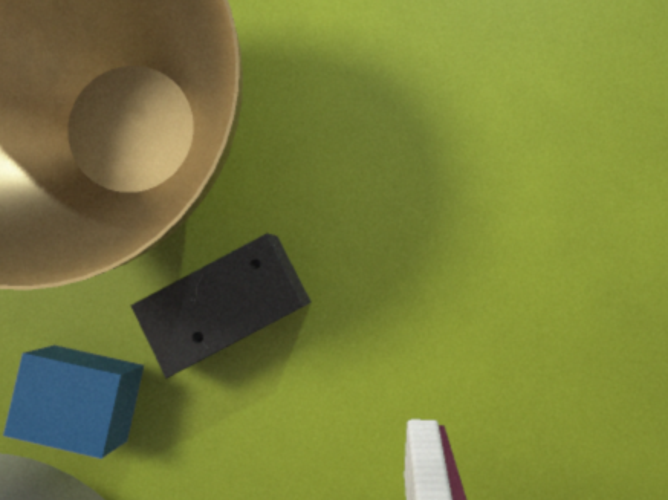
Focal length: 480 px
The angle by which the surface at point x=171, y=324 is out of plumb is 90°.
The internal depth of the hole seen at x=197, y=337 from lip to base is 0.6 centimeters.
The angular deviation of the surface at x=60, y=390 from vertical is 90°.
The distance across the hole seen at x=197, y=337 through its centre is 0.5 centimeters.
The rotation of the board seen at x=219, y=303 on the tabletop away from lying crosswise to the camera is 28°.
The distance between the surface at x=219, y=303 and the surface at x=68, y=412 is 7.4 centimeters.
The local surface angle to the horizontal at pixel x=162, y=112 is 0°.
